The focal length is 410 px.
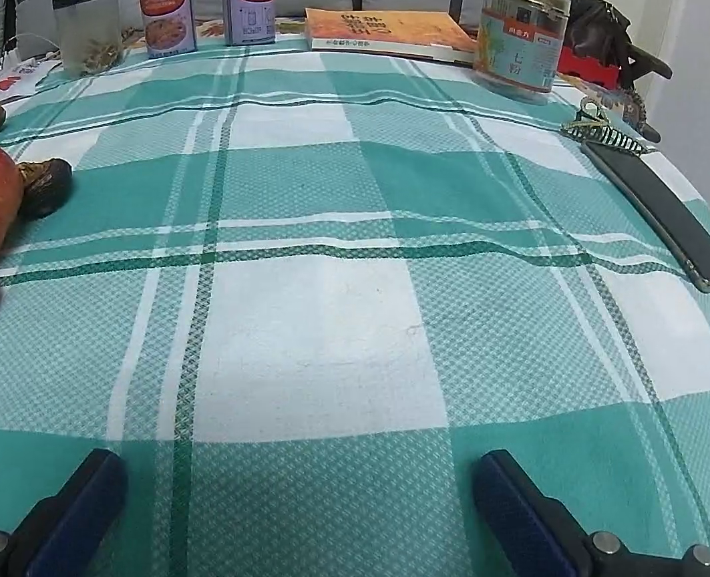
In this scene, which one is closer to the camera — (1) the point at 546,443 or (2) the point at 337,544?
(2) the point at 337,544

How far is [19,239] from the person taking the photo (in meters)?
0.162

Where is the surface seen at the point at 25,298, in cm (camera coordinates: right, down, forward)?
(-14.0, 0.0, 13.5)

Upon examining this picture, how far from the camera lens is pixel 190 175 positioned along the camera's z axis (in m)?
0.204

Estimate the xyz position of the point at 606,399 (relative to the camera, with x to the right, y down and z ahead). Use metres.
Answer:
(0.097, 0.038, 0.130)

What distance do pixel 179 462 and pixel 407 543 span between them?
6.7cm

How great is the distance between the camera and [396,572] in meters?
0.087

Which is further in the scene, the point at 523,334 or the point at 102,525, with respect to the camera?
the point at 523,334

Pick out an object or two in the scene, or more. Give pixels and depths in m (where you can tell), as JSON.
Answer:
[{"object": "clear jar", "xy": [89, 31]}, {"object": "orange book", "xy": [386, 32], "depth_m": 0.428}, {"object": "round tin", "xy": [523, 37], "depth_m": 0.325}]

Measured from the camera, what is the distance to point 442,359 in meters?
0.135

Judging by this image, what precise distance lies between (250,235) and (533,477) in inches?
5.60

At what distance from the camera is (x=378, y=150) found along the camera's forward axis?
23.4cm

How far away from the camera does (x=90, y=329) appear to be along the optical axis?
12.8cm

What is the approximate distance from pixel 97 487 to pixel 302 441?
58mm

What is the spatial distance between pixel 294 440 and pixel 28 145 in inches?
12.69

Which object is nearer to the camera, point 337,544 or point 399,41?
point 337,544

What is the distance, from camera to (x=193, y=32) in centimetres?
40.6

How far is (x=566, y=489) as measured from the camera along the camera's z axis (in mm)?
105
